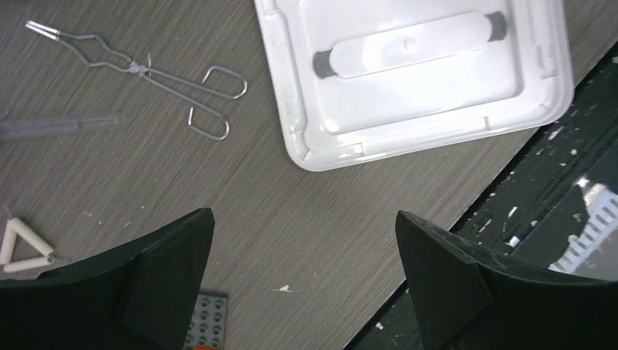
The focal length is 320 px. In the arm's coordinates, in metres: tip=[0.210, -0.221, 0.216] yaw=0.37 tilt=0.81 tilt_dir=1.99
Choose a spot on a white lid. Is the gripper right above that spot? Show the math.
White lid: pixel (406, 76)
Where the gripper would land: (315, 181)
Offset right in the picture ≈ 0.097 m
Offset up in the picture ≈ 0.112 m
Picture right, in the arm's axes = (cos(yaw), sin(yaw)) = (cos(0.37), sin(0.37)) = (0.932, 0.362)
Picture up, in the arm's axes = (-sin(yaw), cos(yaw)) = (-0.362, 0.932)
Move = offset right × picture right + offset up × picture up = 0.097 × (0.932, 0.362) + 0.112 × (-0.362, 0.932) = (0.050, 0.139) m
New position = tip + move = (0.210, -0.221) + (0.050, 0.139) = (0.260, -0.082) m
Length of the move = √(0.050² + 0.139²) = 0.148 m
Lined up (within 0.02 m)? 0.148 ≥ 0.02, so no
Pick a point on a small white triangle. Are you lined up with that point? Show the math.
Small white triangle: pixel (16, 230)
Where the gripper would land: (315, 181)
Offset right in the picture ≈ -0.339 m
Offset up in the picture ≈ -0.055 m
Picture right, in the arm's axes = (cos(yaw), sin(yaw)) = (cos(0.37), sin(0.37)) = (0.932, 0.362)
Picture up, in the arm's axes = (-sin(yaw), cos(yaw)) = (-0.362, 0.932)
Move = offset right × picture right + offset up × picture up = -0.339 × (0.932, 0.362) + (-0.055) × (-0.362, 0.932) = (-0.296, -0.174) m
New position = tip + move = (0.210, -0.221) + (-0.296, -0.174) = (-0.086, -0.395) m
Length of the move = √((-0.296)² + (-0.174)²) = 0.343 m
Lined up (within 0.02 m)? 0.343 ≥ 0.02, so no
